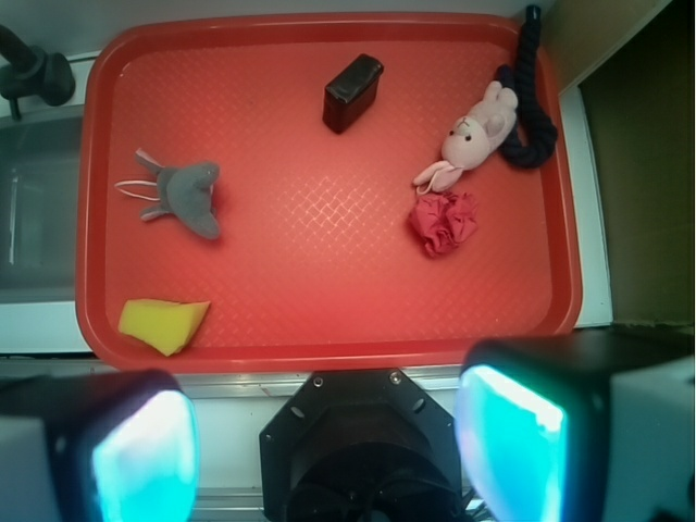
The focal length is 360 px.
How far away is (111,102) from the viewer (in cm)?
30.5

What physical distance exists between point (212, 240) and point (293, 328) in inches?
3.89

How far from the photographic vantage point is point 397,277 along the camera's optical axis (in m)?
0.296

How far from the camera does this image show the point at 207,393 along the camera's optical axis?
0.294 metres

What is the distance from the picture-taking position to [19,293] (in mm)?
305

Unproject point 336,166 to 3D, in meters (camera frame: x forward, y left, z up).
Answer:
(0.303, -0.005, 0.084)

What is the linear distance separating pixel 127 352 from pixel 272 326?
0.117 m

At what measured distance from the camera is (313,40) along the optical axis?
0.310 metres

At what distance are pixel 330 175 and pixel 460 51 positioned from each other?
165 millimetres

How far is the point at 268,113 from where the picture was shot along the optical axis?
1.005ft

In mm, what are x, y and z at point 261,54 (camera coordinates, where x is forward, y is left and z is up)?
(310, 61, 188)

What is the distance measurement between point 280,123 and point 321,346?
0.191m

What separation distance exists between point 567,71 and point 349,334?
0.281 meters

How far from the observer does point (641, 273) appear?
0.905ft

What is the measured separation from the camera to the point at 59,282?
0.305 m

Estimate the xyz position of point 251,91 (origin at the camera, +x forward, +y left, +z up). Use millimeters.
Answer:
(308, 69, 152)

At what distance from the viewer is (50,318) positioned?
30.3 cm

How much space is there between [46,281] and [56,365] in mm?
76
